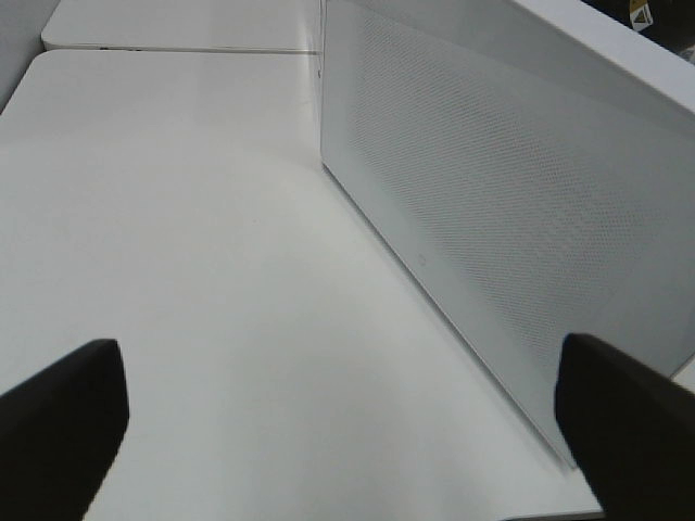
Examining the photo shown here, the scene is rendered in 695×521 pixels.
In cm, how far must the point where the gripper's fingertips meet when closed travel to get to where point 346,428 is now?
26.7

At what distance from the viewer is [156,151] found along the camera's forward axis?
1.823 feet

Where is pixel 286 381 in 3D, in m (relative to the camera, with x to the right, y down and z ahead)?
(-0.043, 0.105, 0.389)

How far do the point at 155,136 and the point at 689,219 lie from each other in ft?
1.641

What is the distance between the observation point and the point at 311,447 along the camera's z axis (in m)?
0.358

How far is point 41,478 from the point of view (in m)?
0.089

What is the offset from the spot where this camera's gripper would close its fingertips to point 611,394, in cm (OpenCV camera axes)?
(5.0, -0.2, -2.0)

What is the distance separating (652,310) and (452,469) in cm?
16.9

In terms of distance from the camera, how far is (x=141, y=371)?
39.0 centimetres

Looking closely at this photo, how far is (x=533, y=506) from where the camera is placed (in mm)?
340

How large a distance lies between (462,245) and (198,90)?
404 millimetres

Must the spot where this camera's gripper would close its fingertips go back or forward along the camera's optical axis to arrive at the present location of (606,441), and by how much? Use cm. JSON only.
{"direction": "back", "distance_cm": 1.8}

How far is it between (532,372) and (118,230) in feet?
1.188

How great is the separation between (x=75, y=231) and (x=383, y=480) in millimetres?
336

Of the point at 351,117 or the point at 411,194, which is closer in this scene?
the point at 411,194

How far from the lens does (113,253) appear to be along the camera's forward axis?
1.520 feet

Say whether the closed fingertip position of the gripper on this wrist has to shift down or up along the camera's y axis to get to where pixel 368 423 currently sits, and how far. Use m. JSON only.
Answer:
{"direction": "down", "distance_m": 0.097}

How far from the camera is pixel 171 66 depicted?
0.665 meters

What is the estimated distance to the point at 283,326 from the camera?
421 millimetres

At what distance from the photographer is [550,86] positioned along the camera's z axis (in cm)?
26.5

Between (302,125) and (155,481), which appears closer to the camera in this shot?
(155,481)

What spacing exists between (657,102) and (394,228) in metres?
0.258

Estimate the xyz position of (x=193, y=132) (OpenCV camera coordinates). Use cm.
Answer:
(-16.3, -11.2, 57.9)

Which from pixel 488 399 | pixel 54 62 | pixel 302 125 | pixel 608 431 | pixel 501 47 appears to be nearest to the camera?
pixel 608 431

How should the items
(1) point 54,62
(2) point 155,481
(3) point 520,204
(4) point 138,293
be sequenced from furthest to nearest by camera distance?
(1) point 54,62 → (4) point 138,293 → (2) point 155,481 → (3) point 520,204

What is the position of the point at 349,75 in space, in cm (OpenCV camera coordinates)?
(0.3, -13.1, 43.7)

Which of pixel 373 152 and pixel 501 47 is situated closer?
pixel 501 47
